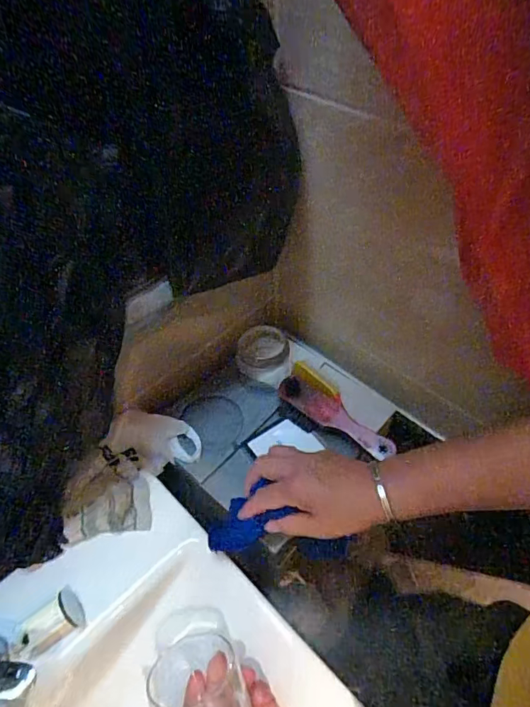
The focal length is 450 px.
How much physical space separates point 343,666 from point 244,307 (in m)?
0.444

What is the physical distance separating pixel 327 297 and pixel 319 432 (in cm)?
17.2

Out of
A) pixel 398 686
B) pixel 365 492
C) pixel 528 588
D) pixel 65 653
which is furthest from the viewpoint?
pixel 528 588

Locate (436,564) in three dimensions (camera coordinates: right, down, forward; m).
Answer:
(0.225, 0.278, 0.593)

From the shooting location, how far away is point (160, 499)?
526 millimetres

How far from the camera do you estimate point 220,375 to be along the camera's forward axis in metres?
0.603

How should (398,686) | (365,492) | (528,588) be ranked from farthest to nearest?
(528,588) > (398,686) > (365,492)

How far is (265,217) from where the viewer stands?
48.4cm

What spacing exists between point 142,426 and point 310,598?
0.303 m

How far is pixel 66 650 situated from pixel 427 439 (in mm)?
471

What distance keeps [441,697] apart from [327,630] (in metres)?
0.135

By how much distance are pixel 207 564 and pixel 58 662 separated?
0.543 ft

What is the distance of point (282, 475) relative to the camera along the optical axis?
0.444 m

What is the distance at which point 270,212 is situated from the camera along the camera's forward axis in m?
0.478

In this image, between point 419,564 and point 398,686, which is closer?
point 398,686

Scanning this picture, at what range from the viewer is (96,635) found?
46.6 centimetres

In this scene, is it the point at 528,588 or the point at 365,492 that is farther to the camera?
the point at 528,588

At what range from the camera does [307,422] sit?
1.846ft

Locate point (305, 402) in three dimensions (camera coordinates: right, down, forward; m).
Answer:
(0.051, 0.061, 0.563)

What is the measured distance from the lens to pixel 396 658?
1.729 feet

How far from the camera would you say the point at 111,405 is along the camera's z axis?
0.543m

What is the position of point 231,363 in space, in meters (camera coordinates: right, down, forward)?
(-0.045, 0.013, 0.607)

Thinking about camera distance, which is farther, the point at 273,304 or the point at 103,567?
the point at 273,304
